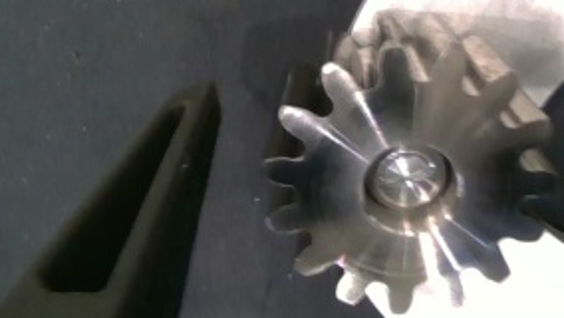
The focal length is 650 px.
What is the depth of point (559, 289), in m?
0.157
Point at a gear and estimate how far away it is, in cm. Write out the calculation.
Location: (422, 165)
Edge pixels: (324, 270), (505, 69)
Apparent size = sqrt((505 - 324)^2 + (270 - 69)^2) = 270 px
Real size ≈ 4.8 cm
Distance = focal length * real size / apparent size = 650 * 4.8 / 270 = 11.6 cm
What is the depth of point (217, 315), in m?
0.164
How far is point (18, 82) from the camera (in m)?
0.142
